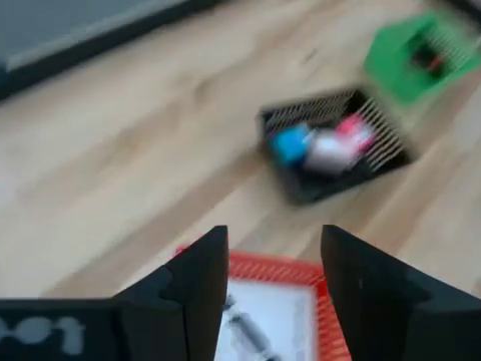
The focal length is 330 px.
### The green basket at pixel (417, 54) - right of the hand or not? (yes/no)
Yes.

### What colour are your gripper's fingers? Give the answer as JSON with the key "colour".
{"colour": "black"}

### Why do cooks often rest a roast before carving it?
So it keeps its juices

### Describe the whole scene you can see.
The view is a blurry look down at a pale wooden surface, with the dark fingers of my gripper at the bottom. A black basket holds a few small items, a green container with something dark and red in it sits near the top right corner, and a red-rimmed container with a white base and a dark elongated item is near the gripper. A dark-edged grey object is at the top left.

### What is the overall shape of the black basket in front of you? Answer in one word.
Rectangular

